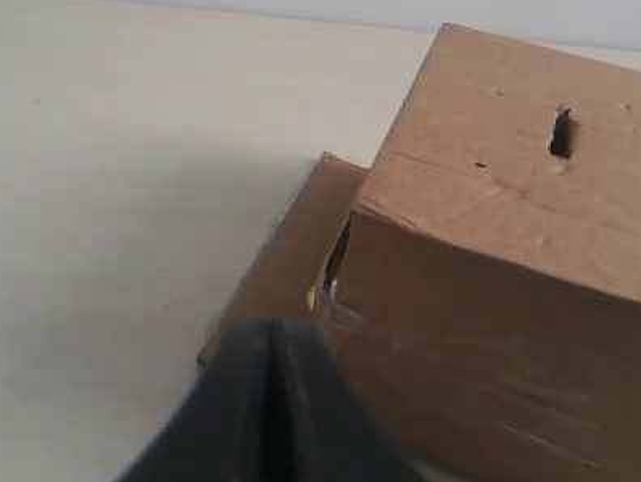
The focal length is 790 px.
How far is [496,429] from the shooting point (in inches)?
12.41

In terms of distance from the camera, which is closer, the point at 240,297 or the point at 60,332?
the point at 60,332

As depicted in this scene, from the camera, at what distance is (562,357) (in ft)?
0.942

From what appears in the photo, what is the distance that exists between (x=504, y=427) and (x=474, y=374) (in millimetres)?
27

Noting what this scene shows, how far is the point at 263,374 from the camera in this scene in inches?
3.89

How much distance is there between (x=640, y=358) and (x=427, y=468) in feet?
0.332

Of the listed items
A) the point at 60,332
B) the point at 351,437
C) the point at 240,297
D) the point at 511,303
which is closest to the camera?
the point at 351,437

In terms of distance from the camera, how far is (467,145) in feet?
1.083

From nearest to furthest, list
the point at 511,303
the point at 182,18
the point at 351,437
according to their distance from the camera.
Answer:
1. the point at 351,437
2. the point at 511,303
3. the point at 182,18

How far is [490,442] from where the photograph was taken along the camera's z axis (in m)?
0.320

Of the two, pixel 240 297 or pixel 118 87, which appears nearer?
pixel 240 297

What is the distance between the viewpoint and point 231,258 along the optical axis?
419 millimetres

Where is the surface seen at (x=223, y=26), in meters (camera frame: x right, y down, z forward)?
(-0.081, -0.177, 0.641)

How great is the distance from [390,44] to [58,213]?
1.127ft

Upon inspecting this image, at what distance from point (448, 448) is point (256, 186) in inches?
8.00

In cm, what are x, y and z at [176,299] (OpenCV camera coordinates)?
(-7.1, 2.8, 39.0)

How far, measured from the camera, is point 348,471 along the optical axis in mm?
80

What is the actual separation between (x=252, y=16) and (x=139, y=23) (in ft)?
0.325

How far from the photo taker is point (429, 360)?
306mm

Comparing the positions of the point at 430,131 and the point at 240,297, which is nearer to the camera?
the point at 430,131

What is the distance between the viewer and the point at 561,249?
0.932 ft

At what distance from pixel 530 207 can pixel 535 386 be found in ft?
0.211

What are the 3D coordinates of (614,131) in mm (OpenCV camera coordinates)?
(129, -49, 358)
